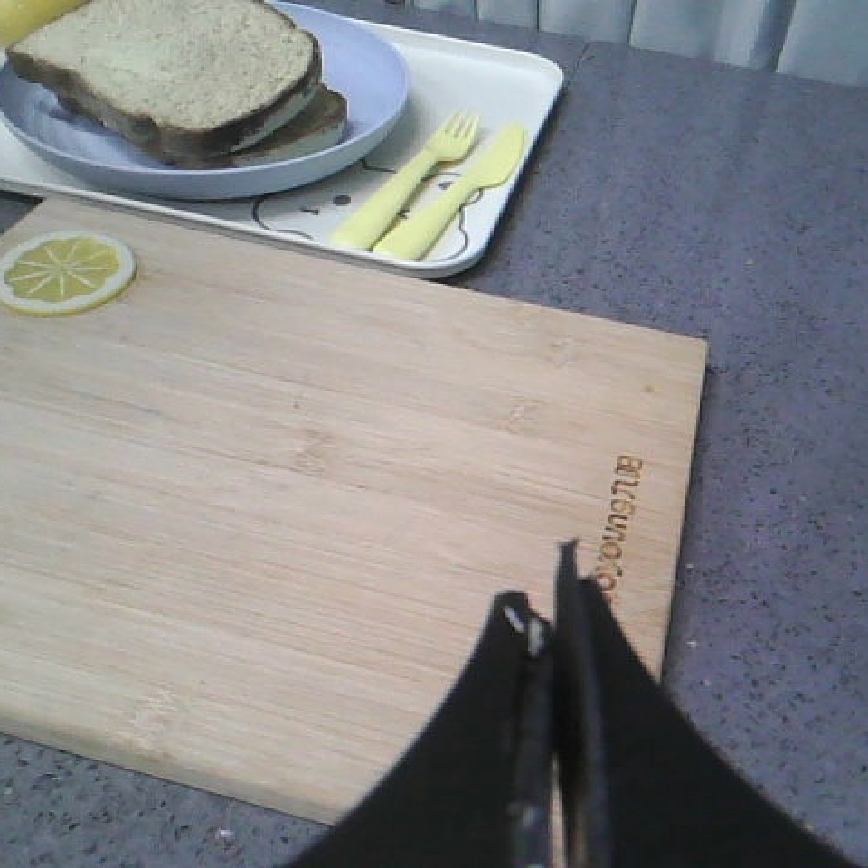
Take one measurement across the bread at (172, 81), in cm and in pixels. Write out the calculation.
Actual span ≈ 15.2 cm
Edge pixels: (31, 81), (319, 81)
Apparent span = 319 - 31 = 288 px
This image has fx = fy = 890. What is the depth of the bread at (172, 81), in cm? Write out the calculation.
Distance from the camera = focal length * actual span / apparent span = 890 * 15.2 / 288 = 47.0 cm
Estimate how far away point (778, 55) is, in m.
0.685
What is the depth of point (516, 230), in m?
0.493
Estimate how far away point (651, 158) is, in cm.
56.9
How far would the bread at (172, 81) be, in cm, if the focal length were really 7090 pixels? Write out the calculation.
Distance from the camera = focal length * actual span / apparent span = 7090 * 15.2 / 288 = 374.2 cm
